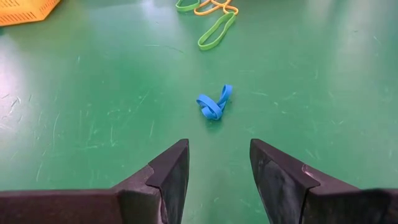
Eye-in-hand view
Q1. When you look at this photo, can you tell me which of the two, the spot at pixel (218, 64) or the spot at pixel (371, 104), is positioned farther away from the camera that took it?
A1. That's the spot at pixel (218, 64).

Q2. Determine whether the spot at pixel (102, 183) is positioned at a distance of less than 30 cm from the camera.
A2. yes

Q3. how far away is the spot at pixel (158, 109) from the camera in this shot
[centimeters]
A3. Close to 19.9 cm.

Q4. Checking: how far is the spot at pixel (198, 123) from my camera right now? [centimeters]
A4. Maybe 18.4 cm.

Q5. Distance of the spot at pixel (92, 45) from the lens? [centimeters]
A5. The depth is 28.9 cm.

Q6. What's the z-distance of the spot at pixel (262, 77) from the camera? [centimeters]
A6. Roughly 20.7 cm.

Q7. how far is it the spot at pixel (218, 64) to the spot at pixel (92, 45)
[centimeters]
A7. Close to 19.2 cm.

